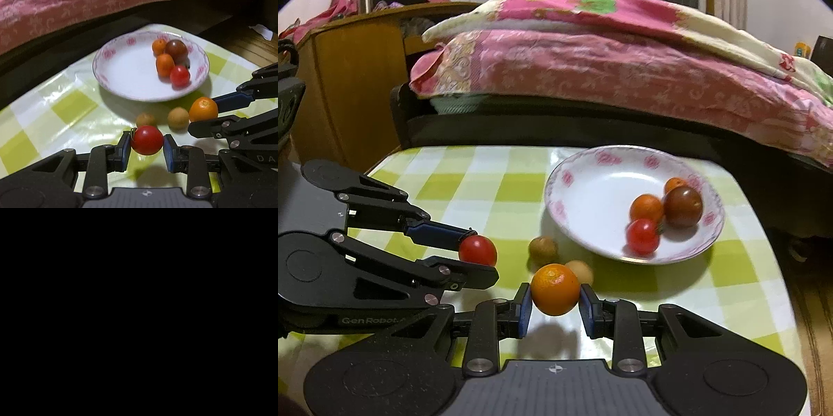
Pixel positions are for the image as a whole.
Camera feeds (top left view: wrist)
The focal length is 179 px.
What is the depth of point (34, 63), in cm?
26.3
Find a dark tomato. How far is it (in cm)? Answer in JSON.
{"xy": [176, 48], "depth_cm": 28.1}
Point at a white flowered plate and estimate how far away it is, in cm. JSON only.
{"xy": [126, 73], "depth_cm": 28.9}
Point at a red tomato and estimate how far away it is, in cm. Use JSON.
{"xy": [179, 76], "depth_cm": 24.8}
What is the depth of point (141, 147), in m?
0.14
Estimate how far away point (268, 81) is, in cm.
13.3
